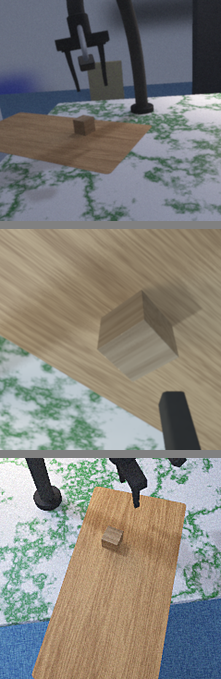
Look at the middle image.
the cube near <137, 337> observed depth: 234 millimetres
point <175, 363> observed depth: 315 millimetres
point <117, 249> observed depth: 241 millimetres
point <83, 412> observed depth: 374 millimetres
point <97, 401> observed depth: 360 millimetres
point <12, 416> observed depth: 387 millimetres
